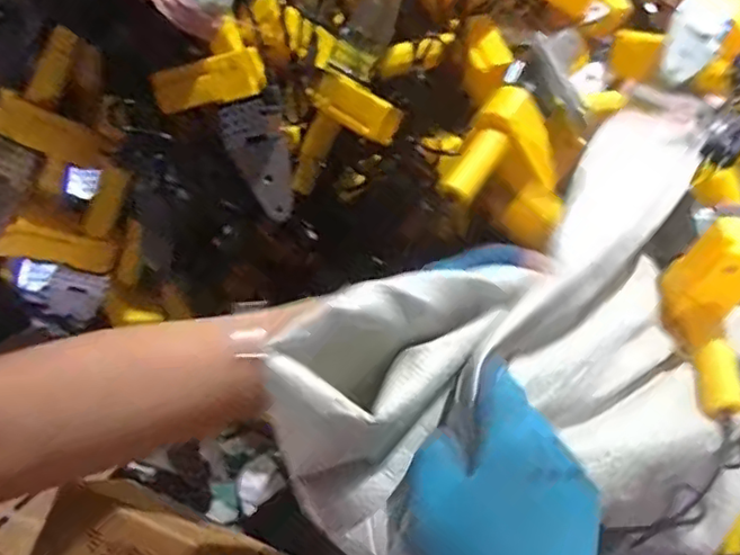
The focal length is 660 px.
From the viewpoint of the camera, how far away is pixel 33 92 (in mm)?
841

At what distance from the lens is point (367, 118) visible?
29.67 inches

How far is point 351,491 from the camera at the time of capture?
30.4cm

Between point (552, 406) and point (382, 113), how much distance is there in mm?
457

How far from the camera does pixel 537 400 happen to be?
37.0cm

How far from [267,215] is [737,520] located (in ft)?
2.167

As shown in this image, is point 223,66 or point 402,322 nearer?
point 402,322

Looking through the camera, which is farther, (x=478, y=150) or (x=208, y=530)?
(x=478, y=150)

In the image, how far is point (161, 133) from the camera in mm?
758

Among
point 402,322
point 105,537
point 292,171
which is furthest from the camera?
point 292,171

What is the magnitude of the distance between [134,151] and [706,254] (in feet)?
1.974

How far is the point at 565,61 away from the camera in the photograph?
82.6 cm

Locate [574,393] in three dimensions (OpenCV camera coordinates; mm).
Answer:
(128, 73, 402)

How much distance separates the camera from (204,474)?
0.922 m

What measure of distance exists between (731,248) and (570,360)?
0.222 metres

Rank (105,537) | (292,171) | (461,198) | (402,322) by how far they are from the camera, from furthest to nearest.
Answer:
1. (292,171)
2. (461,198)
3. (105,537)
4. (402,322)

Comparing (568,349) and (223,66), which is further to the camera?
(223,66)

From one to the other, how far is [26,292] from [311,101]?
1.523 ft

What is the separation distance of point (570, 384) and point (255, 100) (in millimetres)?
509

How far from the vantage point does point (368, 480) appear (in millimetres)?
306

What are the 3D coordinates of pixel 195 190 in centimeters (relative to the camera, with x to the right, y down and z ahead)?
(-20.4, -10.0, 81.0)

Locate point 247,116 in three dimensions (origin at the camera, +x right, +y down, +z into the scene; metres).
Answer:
(-0.134, -0.176, 0.763)

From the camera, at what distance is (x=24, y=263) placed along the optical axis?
0.882m
